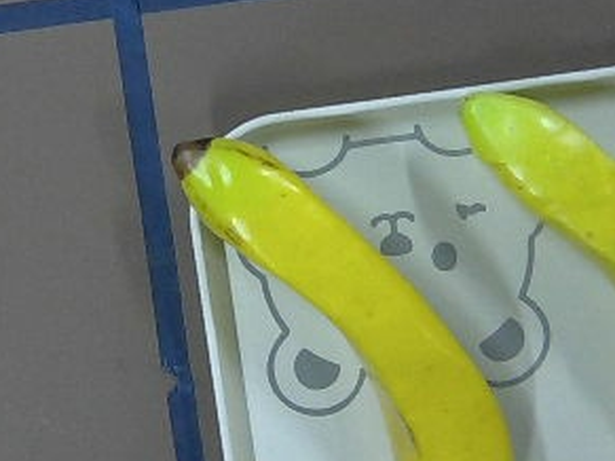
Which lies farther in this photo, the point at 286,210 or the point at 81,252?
the point at 81,252

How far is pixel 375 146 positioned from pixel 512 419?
11.1 centimetres

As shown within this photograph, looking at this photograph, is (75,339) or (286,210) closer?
(286,210)

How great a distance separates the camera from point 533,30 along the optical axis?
1.169 ft

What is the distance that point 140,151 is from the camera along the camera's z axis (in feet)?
1.116

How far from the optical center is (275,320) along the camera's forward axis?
1.162 feet

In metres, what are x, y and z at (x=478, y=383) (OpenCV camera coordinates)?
(0.055, 0.049, 0.337)

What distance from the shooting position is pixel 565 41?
14.12 inches

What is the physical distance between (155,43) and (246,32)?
0.032 meters

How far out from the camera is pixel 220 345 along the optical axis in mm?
343

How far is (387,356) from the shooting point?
0.328 metres

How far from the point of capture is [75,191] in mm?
338

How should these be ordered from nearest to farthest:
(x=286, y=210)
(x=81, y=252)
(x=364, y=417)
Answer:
1. (x=286, y=210)
2. (x=81, y=252)
3. (x=364, y=417)

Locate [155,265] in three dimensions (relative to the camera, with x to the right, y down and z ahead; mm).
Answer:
(-54, 13, 347)

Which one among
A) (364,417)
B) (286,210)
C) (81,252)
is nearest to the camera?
(286,210)

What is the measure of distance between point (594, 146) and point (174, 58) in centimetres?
14.2

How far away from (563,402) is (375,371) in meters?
0.084

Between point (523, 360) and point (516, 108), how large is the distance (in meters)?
0.096

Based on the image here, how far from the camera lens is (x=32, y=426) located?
0.348 metres

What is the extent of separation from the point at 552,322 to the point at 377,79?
0.356ft

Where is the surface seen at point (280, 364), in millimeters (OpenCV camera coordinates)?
(-10, 47, 357)

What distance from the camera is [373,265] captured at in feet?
1.057
